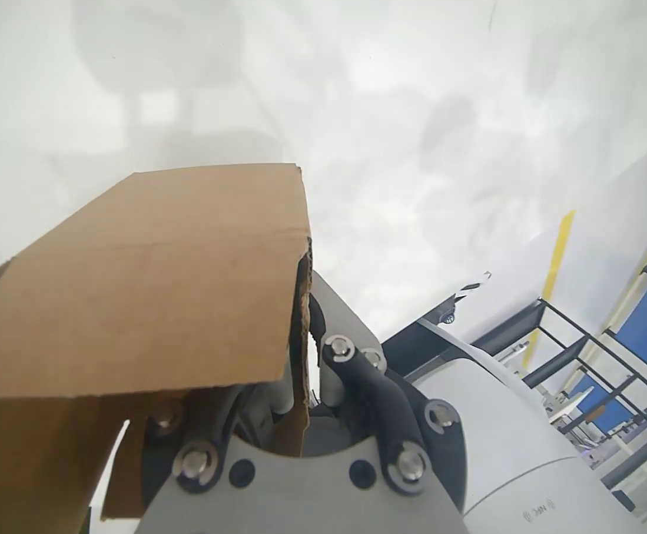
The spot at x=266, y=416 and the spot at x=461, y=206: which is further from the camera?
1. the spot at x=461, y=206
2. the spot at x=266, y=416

1.

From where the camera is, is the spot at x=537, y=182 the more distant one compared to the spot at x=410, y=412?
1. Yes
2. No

1.

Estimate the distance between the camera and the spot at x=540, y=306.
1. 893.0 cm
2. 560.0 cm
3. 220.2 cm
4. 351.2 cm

3.

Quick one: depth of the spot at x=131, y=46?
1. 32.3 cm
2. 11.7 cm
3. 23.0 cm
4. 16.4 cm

2.

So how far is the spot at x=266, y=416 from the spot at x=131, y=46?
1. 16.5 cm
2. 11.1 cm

1.

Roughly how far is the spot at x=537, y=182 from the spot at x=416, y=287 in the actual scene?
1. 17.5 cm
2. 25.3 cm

1.

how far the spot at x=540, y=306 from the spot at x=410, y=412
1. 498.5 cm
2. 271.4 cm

2.

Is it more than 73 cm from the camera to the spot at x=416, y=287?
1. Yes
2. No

2.

